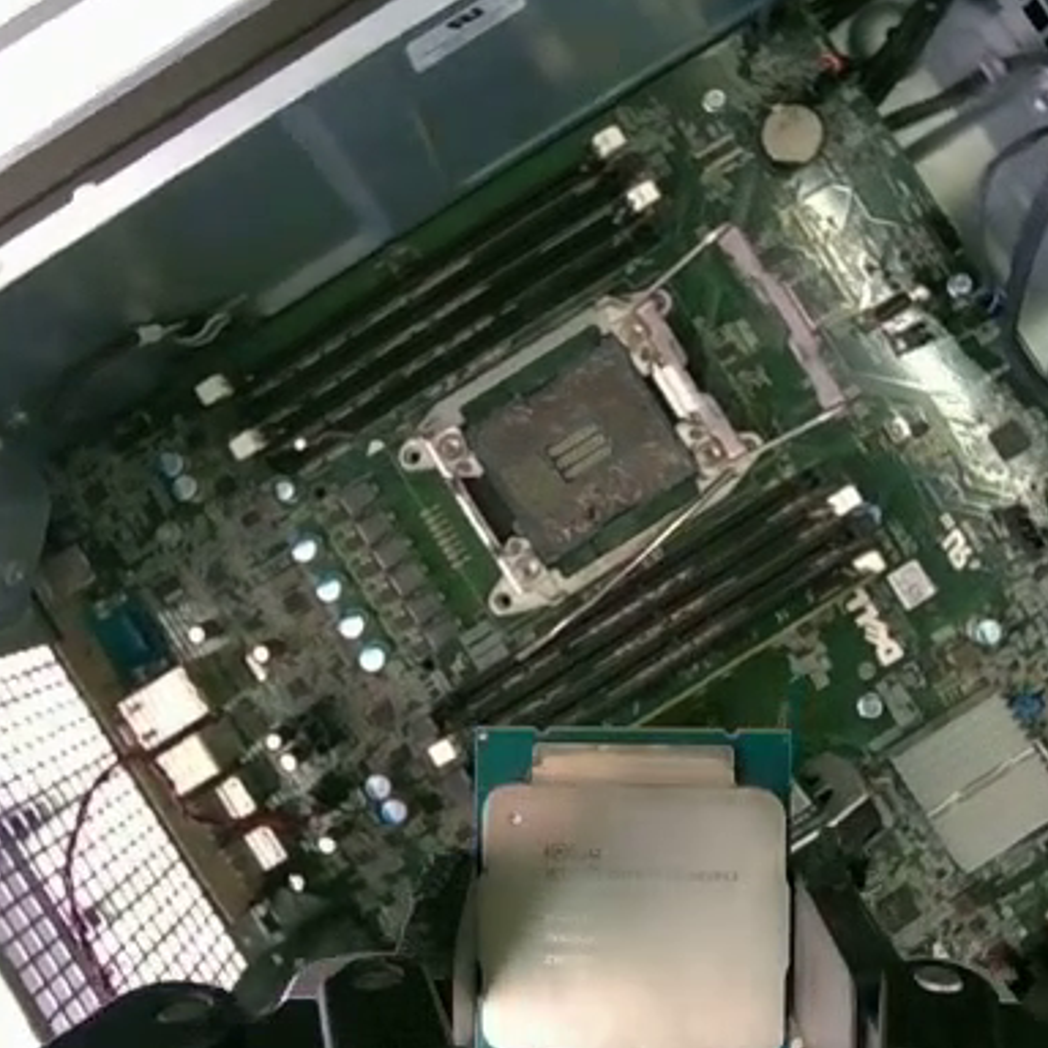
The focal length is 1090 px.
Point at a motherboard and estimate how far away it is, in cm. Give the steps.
Pixel: (659, 440)
Endpoints: (219, 884), (1028, 407)
Apparent span = √((1028 − 219)² + (884 − 407)²) = 939 px
Actual span ≈ 29.8 cm
Depth = focal length × actual span ÷ apparent span = 1090 × 29.8 ÷ 939 = 34.6 cm
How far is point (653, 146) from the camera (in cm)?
35.8
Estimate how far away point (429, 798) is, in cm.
35.3
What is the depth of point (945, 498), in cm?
35.5
